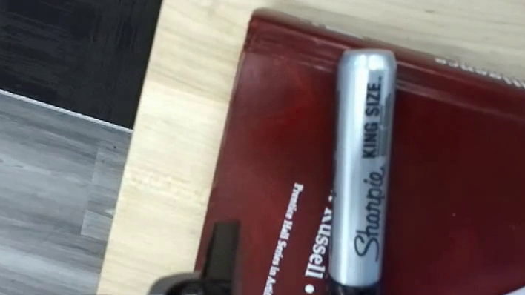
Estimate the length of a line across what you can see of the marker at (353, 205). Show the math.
Physical size ≈ 2.0 cm
Edges: (333, 205), (385, 207)
Size in the image = √((385 − 333)² + (207 − 205)²) = 52 px
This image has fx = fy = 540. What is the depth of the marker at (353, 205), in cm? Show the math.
Distance = focal length × physical size / size in the image = 540 × 2.0 / 52 = 20.8 cm
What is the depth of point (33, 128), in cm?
115.1
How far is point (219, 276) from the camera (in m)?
0.125
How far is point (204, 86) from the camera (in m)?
0.248
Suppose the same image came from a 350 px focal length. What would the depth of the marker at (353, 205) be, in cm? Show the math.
Distance = focal length × physical size / size in the image = 350 × 2.0 / 52 = 13.5 cm
